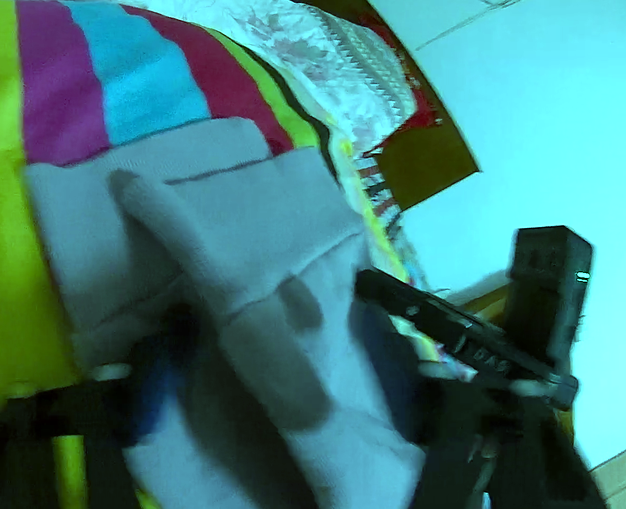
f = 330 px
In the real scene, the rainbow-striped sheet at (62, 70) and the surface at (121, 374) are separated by 12.6 centimetres, point to point.
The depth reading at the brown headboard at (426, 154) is 143.6 centimetres.
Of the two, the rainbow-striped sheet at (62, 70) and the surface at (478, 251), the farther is the surface at (478, 251).
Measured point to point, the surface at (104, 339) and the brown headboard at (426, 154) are 156.4 centimetres apart.
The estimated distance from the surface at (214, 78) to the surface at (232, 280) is 14.4 centimetres.
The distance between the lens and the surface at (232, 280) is 10.1 centimetres.
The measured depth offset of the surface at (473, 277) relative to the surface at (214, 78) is 141.1 centimetres.
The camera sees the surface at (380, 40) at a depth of 112.4 centimetres.
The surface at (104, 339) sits 7.9 centimetres from the camera.
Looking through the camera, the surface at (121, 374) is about 6.9 centimetres away.
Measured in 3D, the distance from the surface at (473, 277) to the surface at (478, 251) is 14.3 centimetres.
